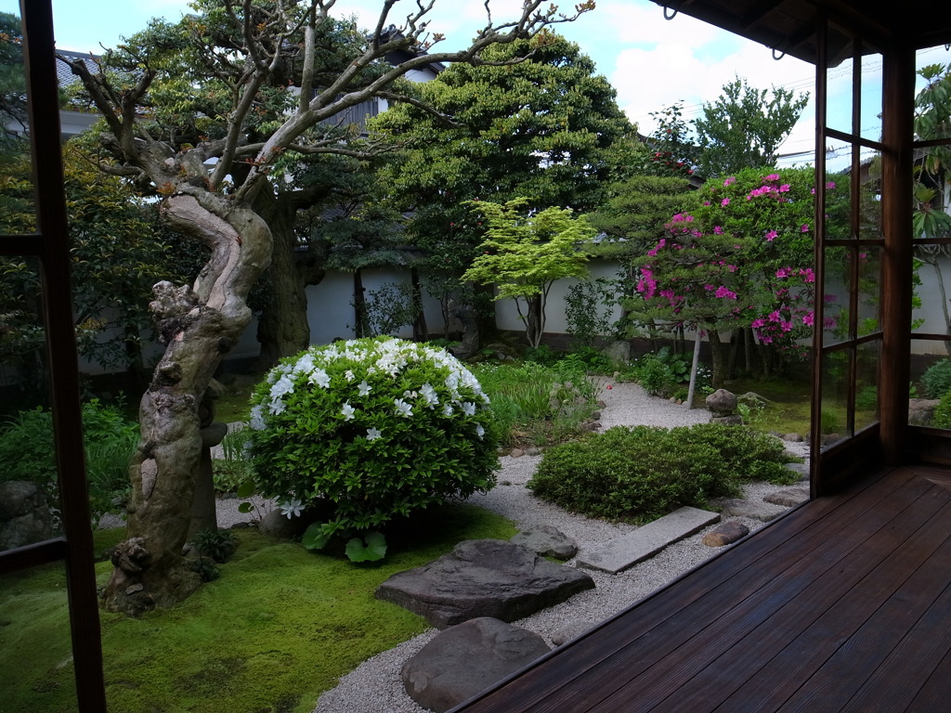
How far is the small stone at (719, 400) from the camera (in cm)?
651.6
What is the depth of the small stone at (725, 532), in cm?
377.9
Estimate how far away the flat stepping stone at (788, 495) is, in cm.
437.1
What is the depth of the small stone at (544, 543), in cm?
373.4
